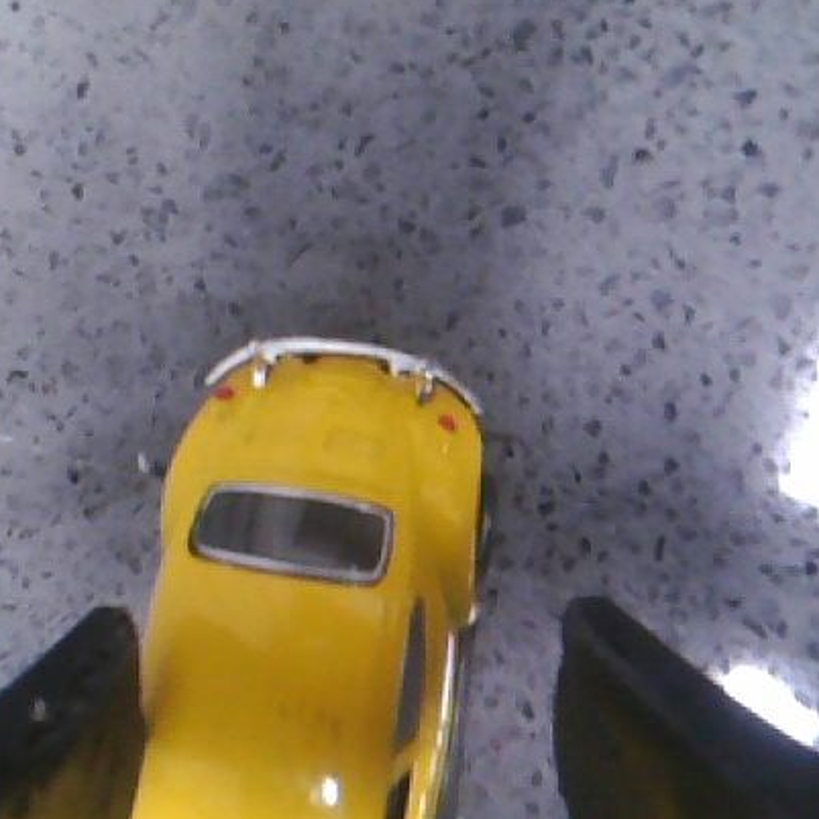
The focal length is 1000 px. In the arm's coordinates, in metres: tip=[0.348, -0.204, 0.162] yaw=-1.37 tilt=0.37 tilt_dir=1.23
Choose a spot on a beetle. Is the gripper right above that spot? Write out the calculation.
Beetle: pixel (308, 685)
Spot straight below the gripper: (343, 712)
Offset right in the image ≈ -0.005 m
Offset up in the image ≈ 0.003 m
Image right, in the arm's axes = (cos(yaw), sin(yaw)) = (cos(-1.37), sin(-1.37)) = (0.199, -0.980)
Image up, in the arm's axes = (-sin(yaw), cos(yaw)) = (0.980, 0.199)
Move = offset right · image right + offset up · image up = -0.005 · (0.199, -0.980) + 0.003 · (0.980, 0.199) = (0.002, 0.005) m
Target = tip + move = (0.348, -0.204) + (0.002, 0.005) = (0.350, -0.199) m
Distance to move = √(0.002² + 0.005²) = 0.005 m
Lined up (within 0.02 m)? 0.005 < 0.02, so yes
